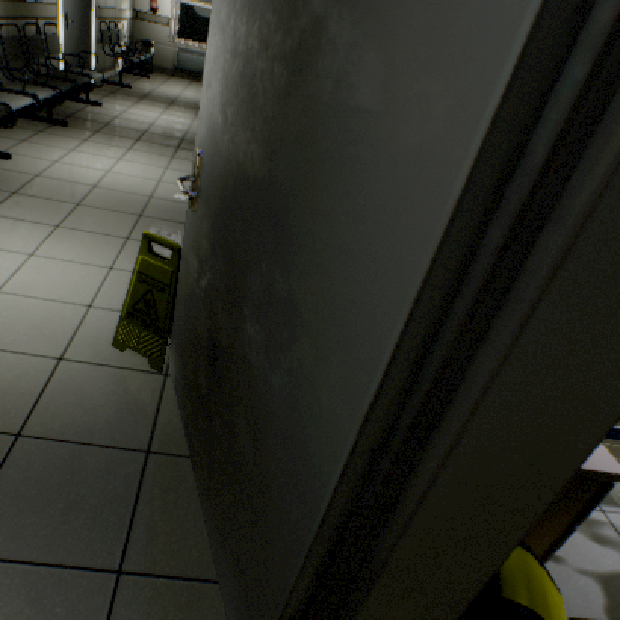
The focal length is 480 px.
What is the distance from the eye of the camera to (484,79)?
1.82 ft

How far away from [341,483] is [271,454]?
0.30 m

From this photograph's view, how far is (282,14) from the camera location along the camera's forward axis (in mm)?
1069

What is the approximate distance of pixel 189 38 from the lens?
38.0 feet

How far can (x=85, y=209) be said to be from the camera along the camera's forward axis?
12.2 ft

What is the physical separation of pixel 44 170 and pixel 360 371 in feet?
14.8

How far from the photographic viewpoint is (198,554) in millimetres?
1541

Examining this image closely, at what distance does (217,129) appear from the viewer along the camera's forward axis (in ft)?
5.04

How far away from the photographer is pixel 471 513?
777mm

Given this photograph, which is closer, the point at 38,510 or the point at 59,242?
the point at 38,510

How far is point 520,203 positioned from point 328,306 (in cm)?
36

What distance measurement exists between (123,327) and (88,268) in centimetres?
88

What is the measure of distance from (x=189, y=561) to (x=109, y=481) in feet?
1.40

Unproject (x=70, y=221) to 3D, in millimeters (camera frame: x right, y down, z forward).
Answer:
(-1799, -657, 3458)

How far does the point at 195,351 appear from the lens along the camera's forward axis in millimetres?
1768

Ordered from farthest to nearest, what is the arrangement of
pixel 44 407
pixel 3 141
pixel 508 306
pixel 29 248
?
pixel 3 141 → pixel 29 248 → pixel 44 407 → pixel 508 306

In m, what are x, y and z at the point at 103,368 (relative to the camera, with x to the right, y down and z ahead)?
(-0.99, 0.28, 2.19)

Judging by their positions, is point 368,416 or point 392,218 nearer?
point 392,218

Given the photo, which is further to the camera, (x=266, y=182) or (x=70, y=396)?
(x=70, y=396)

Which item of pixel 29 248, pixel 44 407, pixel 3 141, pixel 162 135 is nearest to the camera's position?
pixel 44 407

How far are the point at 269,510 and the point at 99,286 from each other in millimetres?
2165

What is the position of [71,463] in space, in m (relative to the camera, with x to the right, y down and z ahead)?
(-0.89, 0.58, 1.69)

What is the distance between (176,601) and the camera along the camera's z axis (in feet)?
4.57
